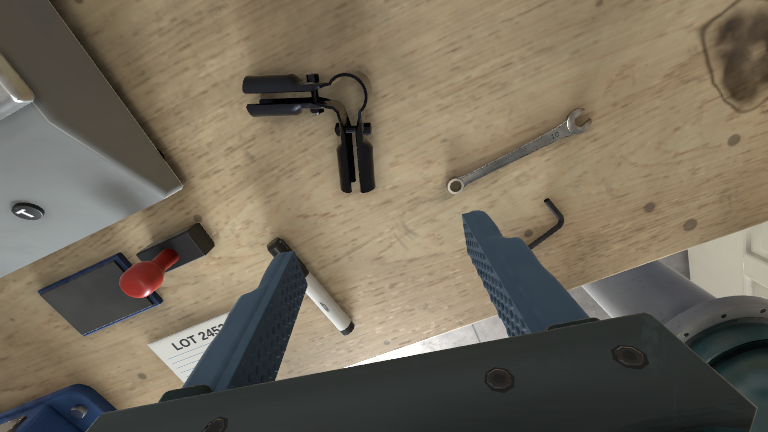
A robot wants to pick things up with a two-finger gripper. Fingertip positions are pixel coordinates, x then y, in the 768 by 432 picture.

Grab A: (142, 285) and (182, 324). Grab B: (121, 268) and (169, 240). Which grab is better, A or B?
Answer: B

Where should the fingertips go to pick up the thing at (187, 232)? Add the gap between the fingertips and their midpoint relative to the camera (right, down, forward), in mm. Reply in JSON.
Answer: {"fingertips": [[137, 245], [173, 287]], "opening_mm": 48, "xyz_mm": [-207, 46, 297]}

